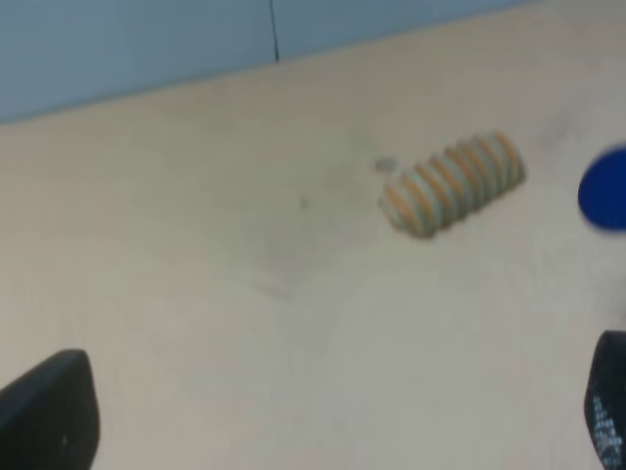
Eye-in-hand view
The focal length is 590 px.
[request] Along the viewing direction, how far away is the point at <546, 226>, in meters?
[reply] 0.571 m
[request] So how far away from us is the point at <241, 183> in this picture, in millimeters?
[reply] 589 mm
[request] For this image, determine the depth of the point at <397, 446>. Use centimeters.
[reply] 48.9 cm
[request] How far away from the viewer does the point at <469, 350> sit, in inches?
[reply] 20.6 in
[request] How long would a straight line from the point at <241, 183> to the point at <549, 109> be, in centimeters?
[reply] 33.1 cm
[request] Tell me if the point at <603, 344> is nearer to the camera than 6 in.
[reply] yes
